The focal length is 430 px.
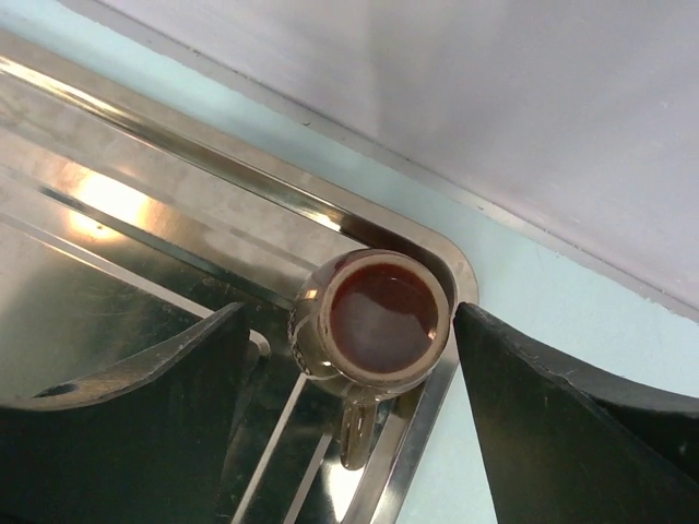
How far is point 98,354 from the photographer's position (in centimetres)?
20.6

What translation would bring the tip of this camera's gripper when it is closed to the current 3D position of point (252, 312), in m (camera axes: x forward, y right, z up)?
(0.066, -0.050, -0.007)

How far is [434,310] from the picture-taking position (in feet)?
0.453

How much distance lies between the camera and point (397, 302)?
0.451ft

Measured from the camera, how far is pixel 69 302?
0.687 feet

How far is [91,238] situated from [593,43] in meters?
0.231

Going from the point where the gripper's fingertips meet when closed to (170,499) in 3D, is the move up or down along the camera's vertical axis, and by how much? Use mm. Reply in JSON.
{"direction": "down", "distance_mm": 32}

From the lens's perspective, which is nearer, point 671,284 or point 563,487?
point 563,487

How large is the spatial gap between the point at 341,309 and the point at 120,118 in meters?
0.179

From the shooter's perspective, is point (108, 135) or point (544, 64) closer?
point (544, 64)

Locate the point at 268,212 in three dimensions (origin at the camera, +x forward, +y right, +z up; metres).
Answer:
(0.226, -0.046, 0.028)

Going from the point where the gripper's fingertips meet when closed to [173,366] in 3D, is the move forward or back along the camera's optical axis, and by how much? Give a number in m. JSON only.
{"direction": "back", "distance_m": 0.059}

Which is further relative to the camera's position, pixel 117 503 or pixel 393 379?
pixel 393 379

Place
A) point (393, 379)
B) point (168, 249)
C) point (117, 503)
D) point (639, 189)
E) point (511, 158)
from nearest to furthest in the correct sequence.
point (117, 503) → point (393, 379) → point (639, 189) → point (511, 158) → point (168, 249)

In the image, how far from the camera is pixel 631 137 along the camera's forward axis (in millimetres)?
153

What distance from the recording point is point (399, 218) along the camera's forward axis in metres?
0.224

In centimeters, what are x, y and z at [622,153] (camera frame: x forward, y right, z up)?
(16.2, 10.3, 4.3)

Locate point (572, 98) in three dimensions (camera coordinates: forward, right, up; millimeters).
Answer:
(150, 77, 59)

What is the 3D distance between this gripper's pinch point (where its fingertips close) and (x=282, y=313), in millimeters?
77

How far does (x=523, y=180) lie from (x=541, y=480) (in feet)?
0.519

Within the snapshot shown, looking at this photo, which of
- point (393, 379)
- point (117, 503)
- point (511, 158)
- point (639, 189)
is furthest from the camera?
point (511, 158)

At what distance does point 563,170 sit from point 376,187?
9.4 cm

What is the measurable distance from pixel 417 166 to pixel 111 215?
16.4 cm

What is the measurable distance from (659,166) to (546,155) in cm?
4.1

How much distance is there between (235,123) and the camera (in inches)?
9.23

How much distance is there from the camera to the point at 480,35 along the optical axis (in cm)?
14.4

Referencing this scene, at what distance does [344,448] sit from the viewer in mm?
176
